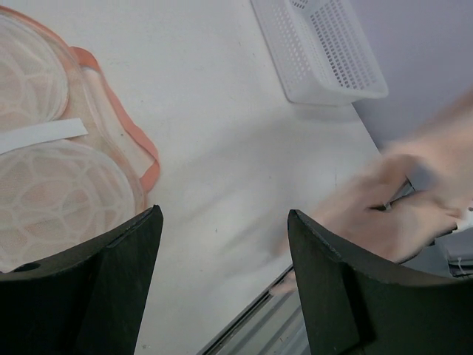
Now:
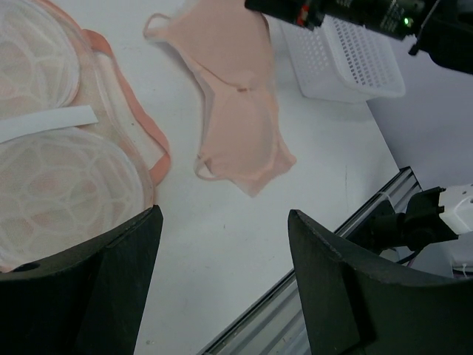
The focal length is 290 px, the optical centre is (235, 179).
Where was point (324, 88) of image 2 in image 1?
[308, 92]
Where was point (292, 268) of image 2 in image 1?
[285, 269]
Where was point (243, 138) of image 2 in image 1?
[231, 144]
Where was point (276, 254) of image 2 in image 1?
[269, 256]
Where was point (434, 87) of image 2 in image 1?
[416, 87]
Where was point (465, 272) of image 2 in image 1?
[460, 266]
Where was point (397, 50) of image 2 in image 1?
[378, 53]
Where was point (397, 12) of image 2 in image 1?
moved
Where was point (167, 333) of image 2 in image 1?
[163, 337]
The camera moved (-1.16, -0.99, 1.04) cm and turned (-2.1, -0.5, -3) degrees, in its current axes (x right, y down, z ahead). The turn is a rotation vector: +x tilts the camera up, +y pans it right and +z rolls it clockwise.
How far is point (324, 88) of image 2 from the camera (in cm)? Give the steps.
Same point in image 1: (308, 92)
Lens distortion: small
Corrected for the turn = (308, 92) rotated by (2.1, 0.5, 3) degrees = (316, 84)
Shift in x = 316 - 324 = -8 px, too small to triangulate
Depth by eye ≈ 53.3 cm
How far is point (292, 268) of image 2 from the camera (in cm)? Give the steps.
Same point in image 1: (285, 269)
Lens distortion: small
Corrected for the turn = (285, 269) rotated by (2.1, 0.5, 3) degrees = (283, 260)
Shift in x = 283 - 292 = -9 px, too small to triangulate
Depth by eye ≈ 44.7 cm
